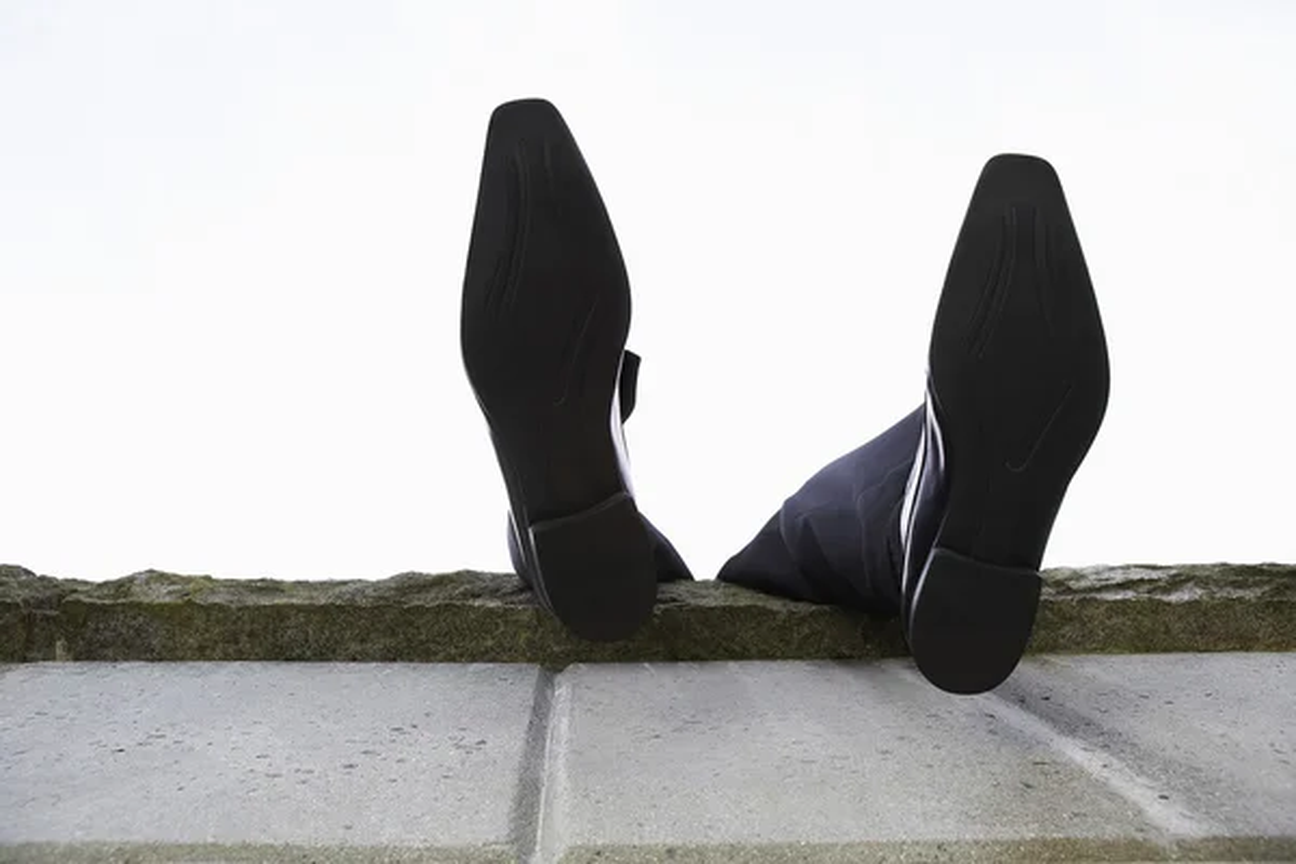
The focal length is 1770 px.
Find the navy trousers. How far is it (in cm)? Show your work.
Pixel: (839, 530)
Edge pixels: (778, 595), (923, 411)
Size in the image = √((923 - 778)² + (595 - 411)²) = 234 px
True size ≈ 15.3 cm
Distance = focal length · true size / size in the image = 1770 · 15.3 / 234 = 115.7 cm
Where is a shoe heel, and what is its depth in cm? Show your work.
Pixel: (970, 621)
Edge pixels: (947, 692), (992, 564)
Size in the image = √((992 - 947)² + (692 - 564)²) = 136 px
True size ≈ 7.5 cm
Distance = focal length · true size / size in the image = 1770 · 7.5 / 136 = 97.6 cm
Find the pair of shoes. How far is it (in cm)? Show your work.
Pixel: (966, 443)
Edge pixels: (461, 333), (1083, 456)
Size in the image = √((1083 - 461)² + (456 - 333)²) = 634 px
True size ≈ 34.9 cm
Distance = focal length · true size / size in the image = 1770 · 34.9 / 634 = 97.4 cm
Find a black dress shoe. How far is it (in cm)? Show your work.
Pixel: (1001, 424)
Edge pixels: (957, 692), (1040, 160)
Size in the image = √((1040 - 957)² + (692 - 160)²) = 538 px
True size ≈ 29.2 cm
Distance = focal length · true size / size in the image = 1770 · 29.2 / 538 = 96.1 cm
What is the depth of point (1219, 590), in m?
1.21
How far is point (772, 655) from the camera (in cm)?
117.8
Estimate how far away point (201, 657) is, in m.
1.15
